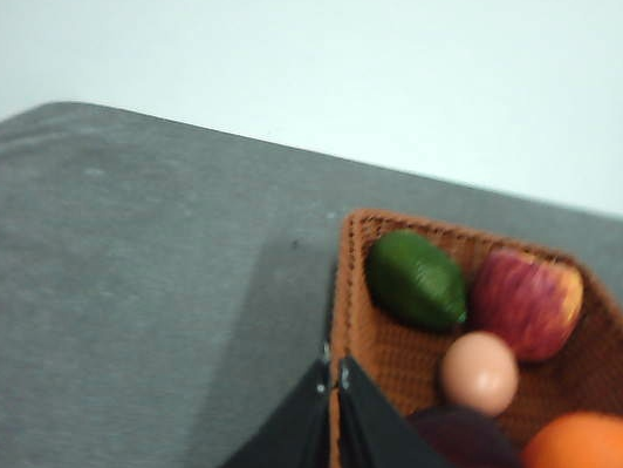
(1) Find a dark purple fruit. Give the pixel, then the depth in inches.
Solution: column 465, row 445, 8.2 in
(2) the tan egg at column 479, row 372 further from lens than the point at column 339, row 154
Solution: No.
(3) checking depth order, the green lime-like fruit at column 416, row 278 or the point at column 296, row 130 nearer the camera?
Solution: The green lime-like fruit at column 416, row 278 is closest.
